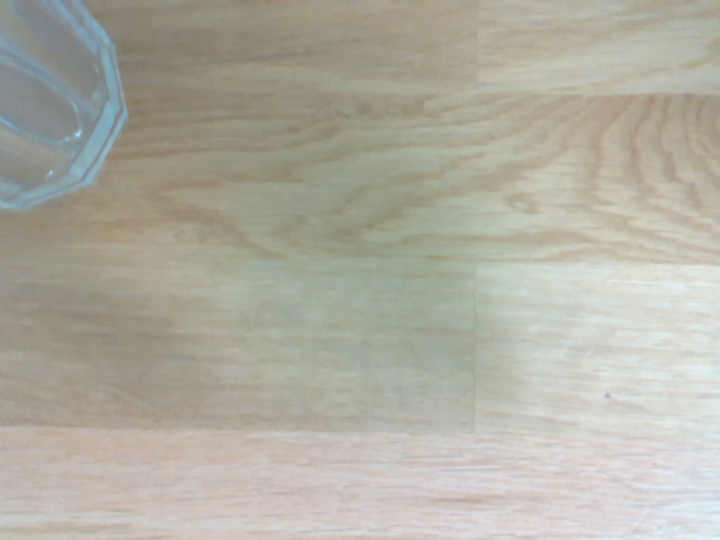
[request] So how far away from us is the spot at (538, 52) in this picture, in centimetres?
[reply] 20.2 cm or so.
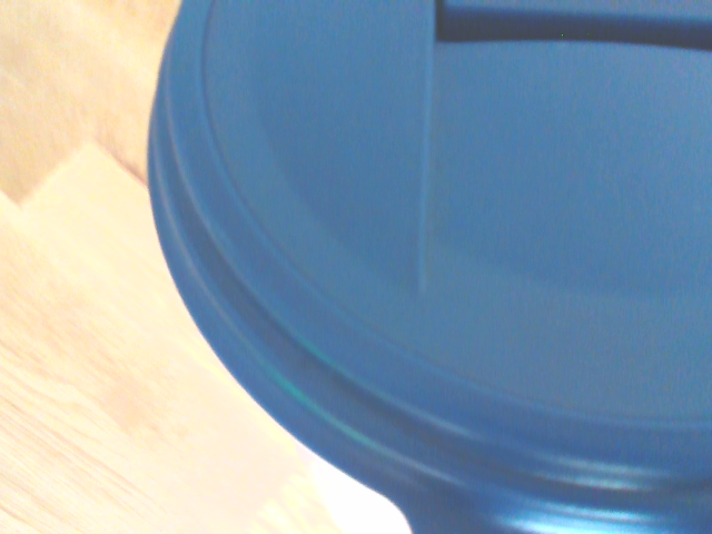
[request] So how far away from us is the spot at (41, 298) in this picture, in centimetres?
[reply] 33.9 cm or so.
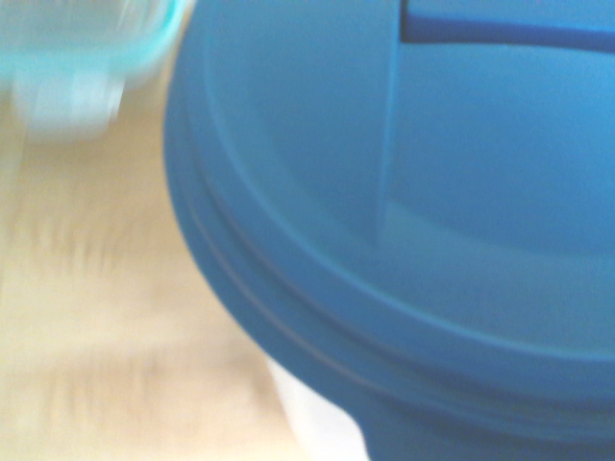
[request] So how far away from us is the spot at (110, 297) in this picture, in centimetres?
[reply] 33.1 cm or so.
